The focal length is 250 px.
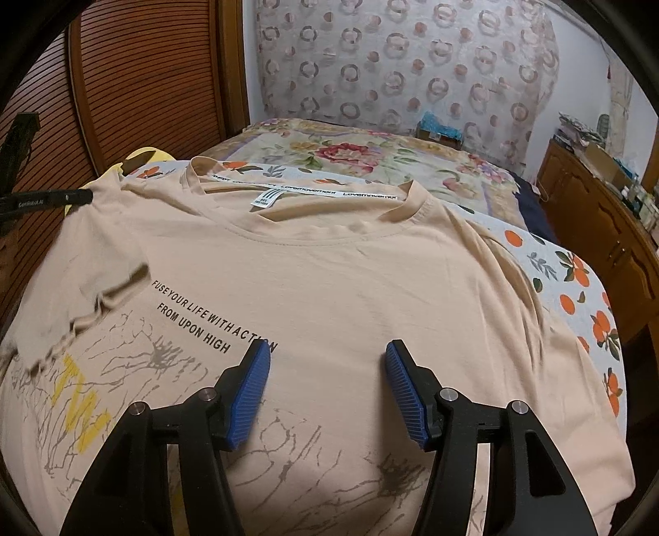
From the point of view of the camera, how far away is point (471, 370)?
0.12 meters

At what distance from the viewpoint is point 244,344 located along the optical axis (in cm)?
13.3

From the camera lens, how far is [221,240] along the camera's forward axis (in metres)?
0.18

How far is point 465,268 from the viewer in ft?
0.54

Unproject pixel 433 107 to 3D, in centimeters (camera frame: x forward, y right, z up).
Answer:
(137.1, 73.3, 120.4)

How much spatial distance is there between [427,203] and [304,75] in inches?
76.87

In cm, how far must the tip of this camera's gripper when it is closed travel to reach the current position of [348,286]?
4.6

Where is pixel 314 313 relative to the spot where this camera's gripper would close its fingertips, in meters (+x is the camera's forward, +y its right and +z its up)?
(0.016, -0.008, 0.019)

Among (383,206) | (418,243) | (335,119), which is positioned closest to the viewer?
(418,243)

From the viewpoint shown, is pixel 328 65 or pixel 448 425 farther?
pixel 328 65

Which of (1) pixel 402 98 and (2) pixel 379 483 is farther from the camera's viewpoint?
(1) pixel 402 98

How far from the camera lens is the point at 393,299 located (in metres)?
0.15

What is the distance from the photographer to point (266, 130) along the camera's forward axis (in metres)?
1.03

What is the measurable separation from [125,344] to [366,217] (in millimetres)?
201

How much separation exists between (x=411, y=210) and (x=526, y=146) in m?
1.92

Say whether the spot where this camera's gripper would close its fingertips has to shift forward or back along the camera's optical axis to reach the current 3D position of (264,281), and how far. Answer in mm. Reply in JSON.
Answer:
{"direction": "forward", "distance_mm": 31}

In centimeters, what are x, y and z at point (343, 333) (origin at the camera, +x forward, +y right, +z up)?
(13.7, 0.9, -2.7)

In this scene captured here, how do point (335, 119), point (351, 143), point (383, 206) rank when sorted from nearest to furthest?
1. point (383, 206)
2. point (351, 143)
3. point (335, 119)

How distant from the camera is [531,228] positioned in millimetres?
671

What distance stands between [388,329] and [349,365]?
0.03m

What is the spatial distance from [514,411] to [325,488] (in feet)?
0.27

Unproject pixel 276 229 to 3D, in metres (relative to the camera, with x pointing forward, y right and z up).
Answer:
(0.191, -0.038, 0.040)

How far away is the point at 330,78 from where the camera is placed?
1442mm

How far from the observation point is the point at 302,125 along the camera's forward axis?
1119 millimetres

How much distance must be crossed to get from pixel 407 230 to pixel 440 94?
1.79 metres

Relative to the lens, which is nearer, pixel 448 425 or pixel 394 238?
pixel 448 425

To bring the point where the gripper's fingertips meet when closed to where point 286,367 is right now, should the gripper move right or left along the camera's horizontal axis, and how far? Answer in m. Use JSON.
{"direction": "left", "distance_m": 0.022}
